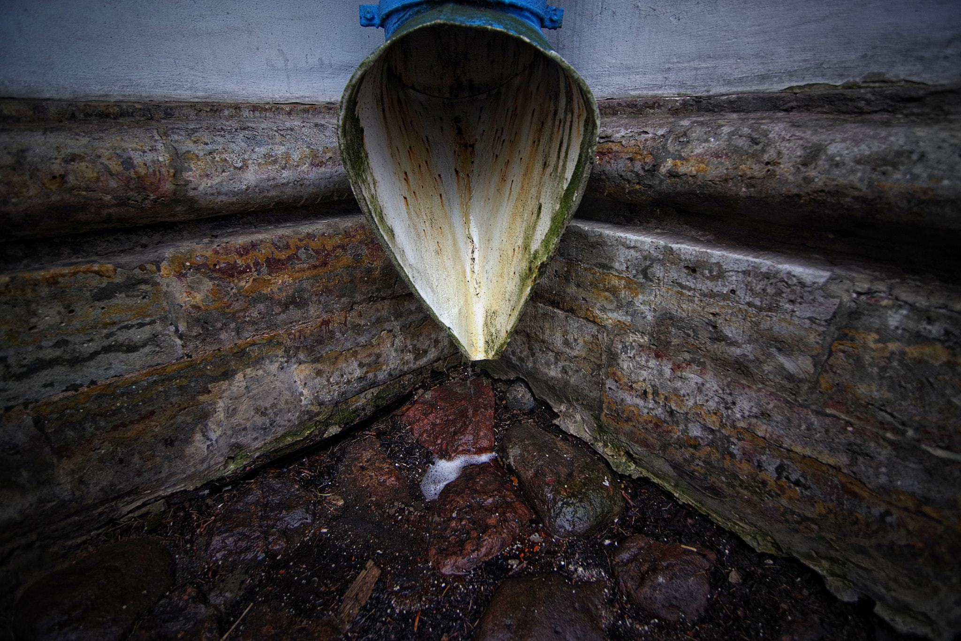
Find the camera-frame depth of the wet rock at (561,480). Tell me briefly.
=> Approximately 46.7 centimetres.
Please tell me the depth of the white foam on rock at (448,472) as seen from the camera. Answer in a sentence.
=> Its depth is about 50.8 centimetres.
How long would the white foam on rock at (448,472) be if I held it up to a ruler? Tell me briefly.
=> Looks like 7.7 centimetres.
